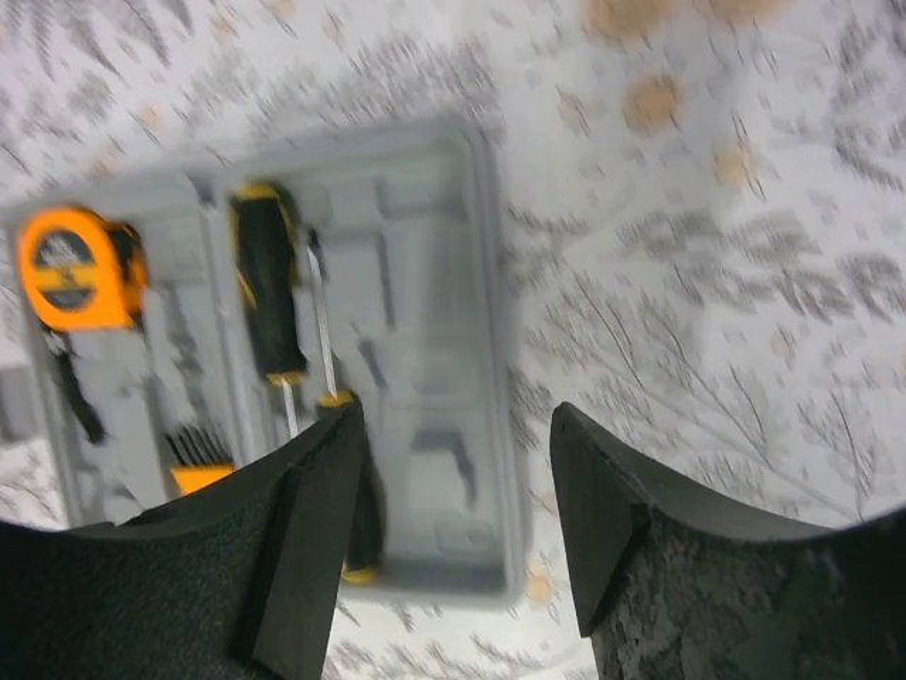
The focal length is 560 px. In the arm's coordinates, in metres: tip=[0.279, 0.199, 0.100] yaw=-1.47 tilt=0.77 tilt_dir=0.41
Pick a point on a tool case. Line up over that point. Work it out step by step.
Tool case: pixel (398, 199)
Where the gripper would land: (520, 359)
Offset right in the image: about -0.049 m
Offset up in the image: about 0.067 m
Image right, in the arm's axes = (cos(yaw), sin(yaw)) = (cos(-1.47), sin(-1.47)) = (0.101, -0.995)
Image up, in the arm's axes = (-sin(yaw), cos(yaw)) = (0.995, 0.101)
Move = offset right * image right + offset up * image up = -0.049 * (0.101, -0.995) + 0.067 * (0.995, 0.101) = (0.062, 0.056) m
Target = tip + move = (0.279, 0.199) + (0.062, 0.056) = (0.341, 0.255) m
Length of the move = sqrt(0.062^2 + 0.056^2) = 0.084 m
Lined up before the move (within 0.02 m)? 0.084 >= 0.02, so no
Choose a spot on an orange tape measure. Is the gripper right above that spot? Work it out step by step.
Orange tape measure: pixel (82, 272)
Where the gripper would land: (520, 359)
Offset right in the image: about -0.204 m
Offset up in the image: about 0.038 m
Image right, in the arm's axes = (cos(yaw), sin(yaw)) = (cos(-1.47), sin(-1.47)) = (0.101, -0.995)
Image up, in the arm's axes = (-sin(yaw), cos(yaw)) = (0.995, 0.101)
Move = offset right * image right + offset up * image up = -0.204 * (0.101, -0.995) + 0.038 * (0.995, 0.101) = (0.017, 0.207) m
Target = tip + move = (0.279, 0.199) + (0.017, 0.207) = (0.296, 0.406) m
Length of the move = sqrt(0.017^2 + 0.207^2) = 0.208 m
Lined up (within 0.02 m)? 0.208 >= 0.02, so no
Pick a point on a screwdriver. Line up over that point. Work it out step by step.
Screwdriver: pixel (262, 225)
Where the gripper would land: (520, 359)
Offset right in the image: about -0.103 m
Offset up in the image: about 0.057 m
Image right, in the arm's axes = (cos(yaw), sin(yaw)) = (cos(-1.47), sin(-1.47)) = (0.101, -0.995)
Image up, in the arm's axes = (-sin(yaw), cos(yaw)) = (0.995, 0.101)
Move = offset right * image right + offset up * image up = -0.103 * (0.101, -0.995) + 0.057 * (0.995, 0.101) = (0.046, 0.108) m
Target = tip + move = (0.279, 0.199) + (0.046, 0.108) = (0.325, 0.307) m
Length of the move = sqrt(0.046^2 + 0.108^2) = 0.117 m
Lined up before the move (within 0.02 m)? 0.117 >= 0.02, so no
